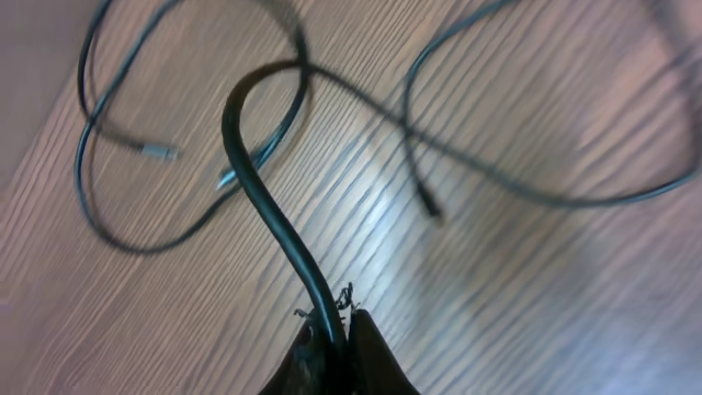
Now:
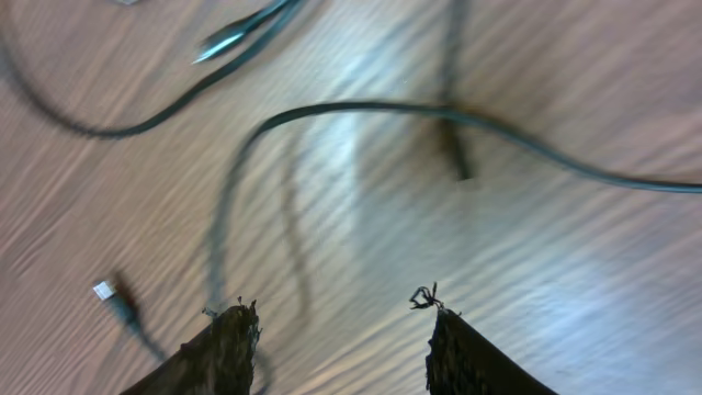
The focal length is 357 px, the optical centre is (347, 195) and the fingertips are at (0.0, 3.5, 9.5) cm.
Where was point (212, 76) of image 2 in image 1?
[225, 196]
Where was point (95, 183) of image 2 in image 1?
[140, 292]
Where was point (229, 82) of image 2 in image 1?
[237, 198]
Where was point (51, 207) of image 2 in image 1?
[104, 319]
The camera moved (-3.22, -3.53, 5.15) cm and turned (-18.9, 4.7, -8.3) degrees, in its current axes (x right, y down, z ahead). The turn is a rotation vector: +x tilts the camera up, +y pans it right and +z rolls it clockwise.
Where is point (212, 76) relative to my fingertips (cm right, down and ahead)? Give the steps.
In image 1: (225, 196)
Lens distortion: small
Without the rotation = (225, 196) rotated by (18.9, -4.7, 8.3) degrees = (192, 50)
Parallax in y = 50 - 76 = -26 px
Pixels from centre = 50 - 195 = -145 px
Depth = (focal length * move down - pixels from centre * move ahead) / parallax = (357 * (-3.53) - (-145) * 5.15) / (-26) = (-1260.21 - (-746.75)) / (-26) = -513.46 / (-26) = 19.7 cm
Right of the camera = (x - centre x) * depth / focal length = (212 - 347) * 19.7 / 357 = -7.4 cm
Down from the camera = (y - centre y) * depth / focal length = (76 - 195) * 19.7 / 357 = -6.6 cm
Offset = (right, down, depth) - fingertips = (-7.4, -6.6, 19.7) - (0.0, 3.5, 9.5) = (-7.4, -10.1, 10.2) cm
Between the fingers? no
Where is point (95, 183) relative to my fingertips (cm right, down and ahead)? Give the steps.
In image 1: (140, 292)
Lens distortion: small
Without the rotation = (140, 292) rotated by (18.9, -4.7, 8.3) degrees = (100, 140)
Parallax in y = 140 - 183 = -43 px
Pixels from centre = 140 - 195 = -55 px
Depth = (focal length * move down - pixels from centre * move ahead) / parallax = (357 * (-3.53) - (-55) * 5.15) / (-43) = (-1260.21 - (-283.25)) / (-43) = -976.96 / (-43) = 22.7 cm
Right of the camera ≈ -16.2 cm
Down from the camera ≈ -0.8 cm
Offset = (right, down, depth) - fingertips = (-16.2, -0.8, 22.7) - (0.0, 3.5, 9.5) = (-16.2, -4.3, 13.2) cm
Between the fingers? no
